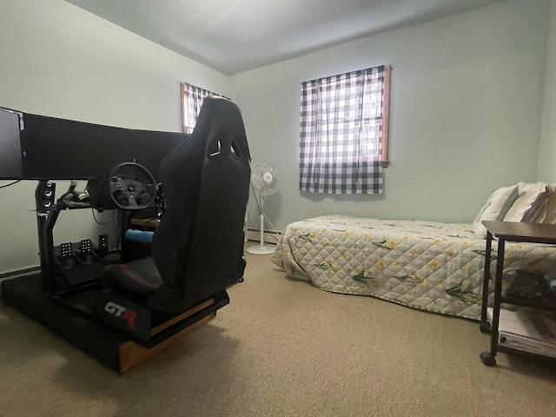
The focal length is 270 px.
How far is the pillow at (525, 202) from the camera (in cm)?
183.0
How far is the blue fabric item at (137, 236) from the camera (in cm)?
212.5
